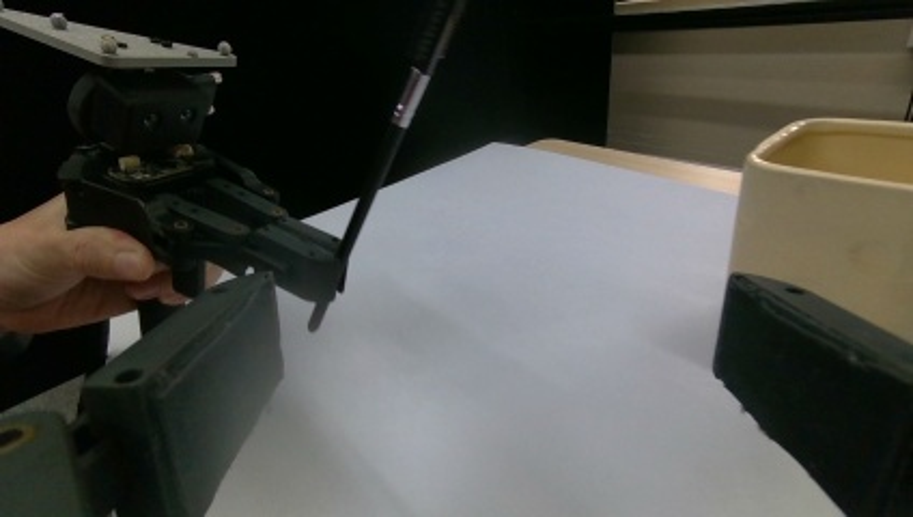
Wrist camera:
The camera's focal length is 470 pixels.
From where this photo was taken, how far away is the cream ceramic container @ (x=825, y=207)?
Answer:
19.5 centimeters or so.
